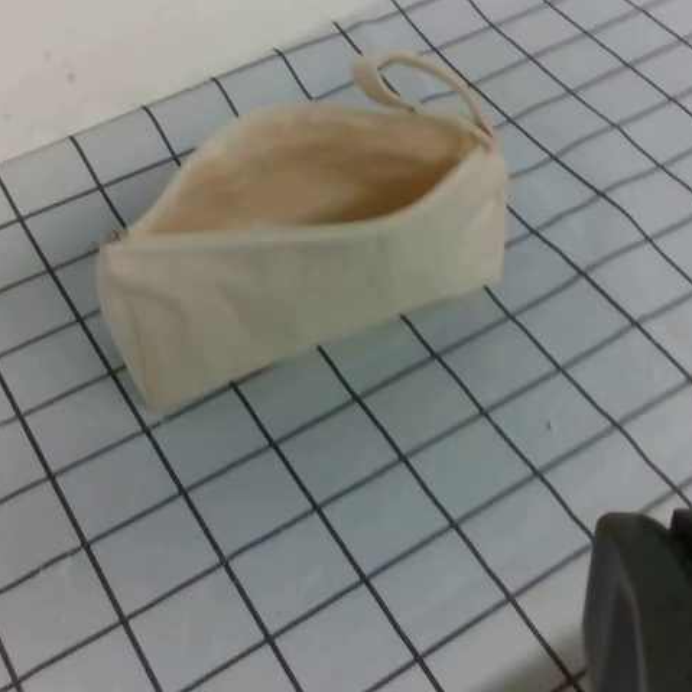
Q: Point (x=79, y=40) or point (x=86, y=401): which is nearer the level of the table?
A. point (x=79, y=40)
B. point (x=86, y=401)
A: B
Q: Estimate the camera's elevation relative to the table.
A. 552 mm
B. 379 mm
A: B
